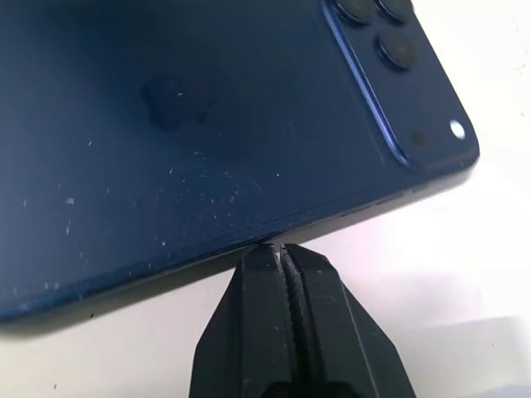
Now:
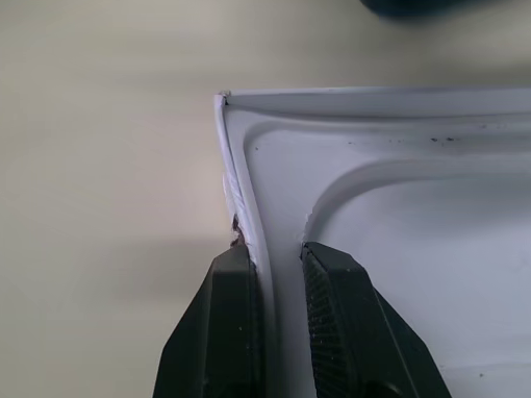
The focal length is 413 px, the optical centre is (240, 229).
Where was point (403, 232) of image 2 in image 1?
out of view
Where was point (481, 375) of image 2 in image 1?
out of view
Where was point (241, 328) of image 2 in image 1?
on the gripper
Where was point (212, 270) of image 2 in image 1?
on the gripper
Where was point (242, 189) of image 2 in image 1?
out of view
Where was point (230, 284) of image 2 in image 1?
on the gripper
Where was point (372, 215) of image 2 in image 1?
out of view
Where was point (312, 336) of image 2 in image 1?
on the gripper
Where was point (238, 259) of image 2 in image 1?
on the gripper
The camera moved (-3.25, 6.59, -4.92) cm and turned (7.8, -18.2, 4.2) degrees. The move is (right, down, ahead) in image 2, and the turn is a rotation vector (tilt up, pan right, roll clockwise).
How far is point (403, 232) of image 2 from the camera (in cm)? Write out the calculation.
Match in image 1: out of view, so can't triangulate
Depth by eye ≈ 11.2 cm
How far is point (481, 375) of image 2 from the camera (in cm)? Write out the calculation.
Match in image 1: out of view, so can't triangulate
Depth by eye ≈ 9.4 cm
